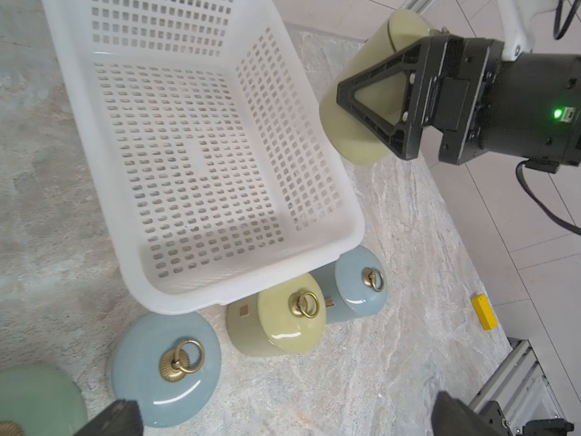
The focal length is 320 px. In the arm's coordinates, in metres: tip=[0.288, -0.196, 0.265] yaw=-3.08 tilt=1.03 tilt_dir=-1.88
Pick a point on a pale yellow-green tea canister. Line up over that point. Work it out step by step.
Pale yellow-green tea canister: pixel (349, 142)
Going straight down, the gripper lands at: (165, 401)
Error right in the picture ≈ 0.108 m
Error up in the picture ≈ 0.194 m
Picture right, in the arm's axes = (cos(yaw), sin(yaw)) = (cos(-3.08), sin(-3.08)) = (-0.998, -0.062)
Picture up, in the arm's axes = (-sin(yaw), cos(yaw)) = (0.062, -0.998)
Move = error right × picture right + error up × picture up = 0.108 × (-0.998, -0.062) + 0.194 × (0.062, -0.998) = (-0.096, -0.200) m
Goal = tip + move = (0.288, -0.196) + (-0.096, -0.200) = (0.192, -0.396) m
Distance to move = √((-0.096)² + (-0.200)²) = 0.222 m
Lined up before the move (within 0.02 m)? 0.222 ≥ 0.02, so no
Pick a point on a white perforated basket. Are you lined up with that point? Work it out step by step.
White perforated basket: pixel (192, 152)
Going straight down, the gripper lands at: (165, 401)
Error right in the picture ≈ 0.006 m
Error up in the picture ≈ 0.255 m
Picture right, in the arm's axes = (cos(yaw), sin(yaw)) = (cos(-3.08), sin(-3.08)) = (-0.998, -0.062)
Picture up, in the arm's axes = (-sin(yaw), cos(yaw)) = (0.062, -0.998)
Move = error right × picture right + error up × picture up = 0.006 × (-0.998, -0.062) + 0.255 × (0.062, -0.998) = (0.010, -0.255) m
Goal = tip + move = (0.288, -0.196) + (0.010, -0.255) = (0.298, -0.451) m
Distance to move = √(0.010² + (-0.255)²) = 0.255 m
Lined up (within 0.02 m)? 0.255 ≥ 0.02, so no
